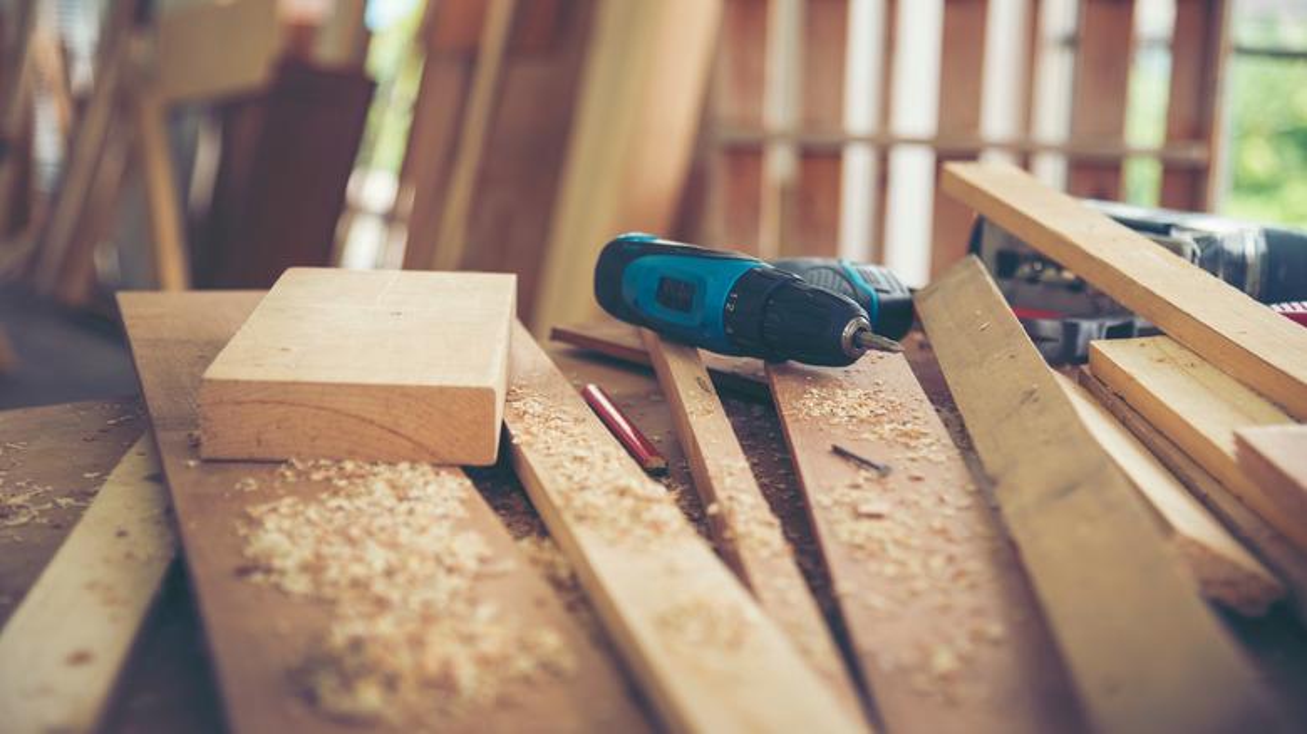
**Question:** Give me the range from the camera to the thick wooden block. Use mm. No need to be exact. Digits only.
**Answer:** 937

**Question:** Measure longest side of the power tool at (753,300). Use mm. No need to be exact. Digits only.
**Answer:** 199

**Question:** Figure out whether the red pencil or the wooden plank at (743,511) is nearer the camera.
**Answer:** wooden plank

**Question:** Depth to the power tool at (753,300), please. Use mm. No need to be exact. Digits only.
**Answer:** 1097

